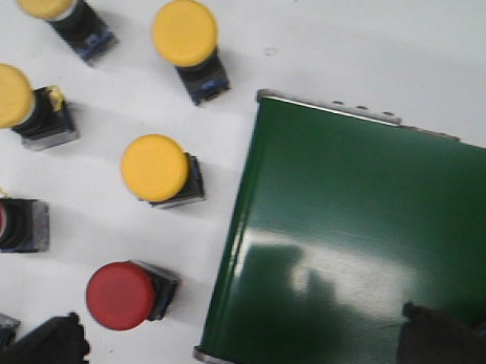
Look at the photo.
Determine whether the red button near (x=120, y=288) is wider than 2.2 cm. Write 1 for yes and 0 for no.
1

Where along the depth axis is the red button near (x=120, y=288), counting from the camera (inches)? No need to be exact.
around 11 in

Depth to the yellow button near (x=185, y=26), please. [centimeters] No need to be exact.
around 29 cm

